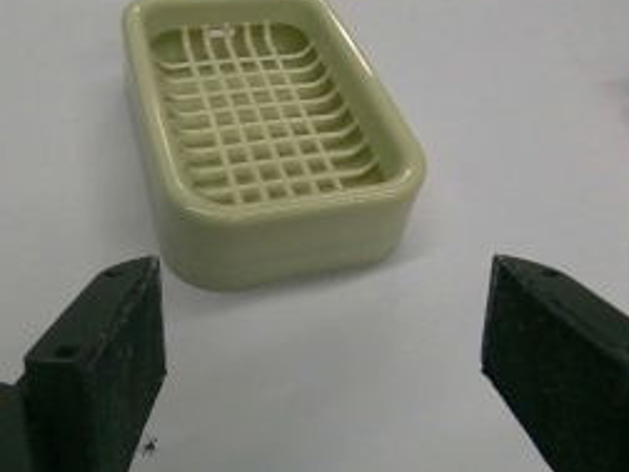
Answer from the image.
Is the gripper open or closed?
The gripper is open.

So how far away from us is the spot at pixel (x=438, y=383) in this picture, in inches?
6.5 in, roughly.

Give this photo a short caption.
Green soap dish before a robot gripper

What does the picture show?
A pale green soap dish with a grid-like insert sits on a white surface, with two dark gripper fingers in the foreground.

